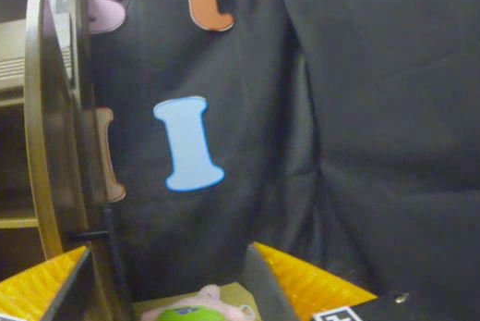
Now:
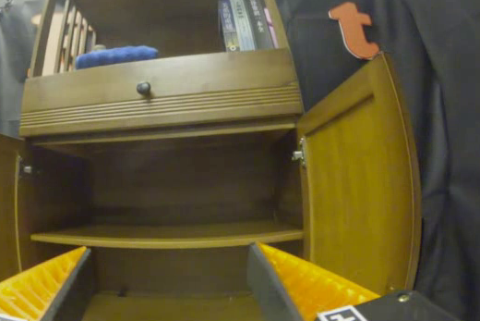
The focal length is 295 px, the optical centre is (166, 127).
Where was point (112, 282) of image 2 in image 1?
out of view
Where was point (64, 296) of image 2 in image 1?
on the gripper
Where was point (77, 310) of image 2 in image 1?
on the gripper
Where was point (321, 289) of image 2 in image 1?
on the gripper
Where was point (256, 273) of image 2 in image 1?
on the gripper
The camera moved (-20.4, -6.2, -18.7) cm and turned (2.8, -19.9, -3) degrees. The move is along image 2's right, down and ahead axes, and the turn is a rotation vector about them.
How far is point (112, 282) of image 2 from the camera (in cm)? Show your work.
In image 1: out of view, so can't triangulate
Estimated depth: about 81.0 cm
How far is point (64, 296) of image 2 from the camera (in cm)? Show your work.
In image 1: it moves with the camera, so can't triangulate
Estimated depth: about 9.5 cm
